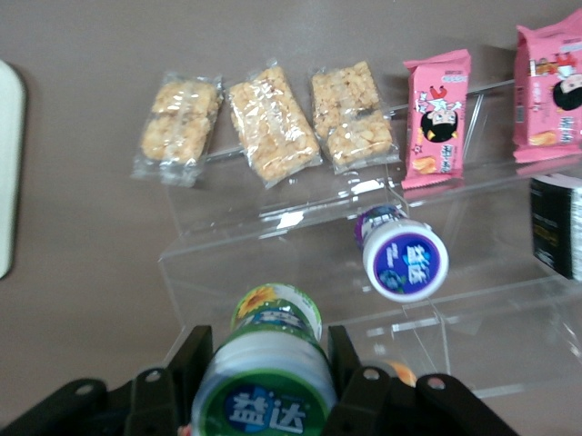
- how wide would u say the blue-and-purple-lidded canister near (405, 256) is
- Close to 0.051 m.
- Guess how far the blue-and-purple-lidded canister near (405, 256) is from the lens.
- Estimated at 0.233 m.
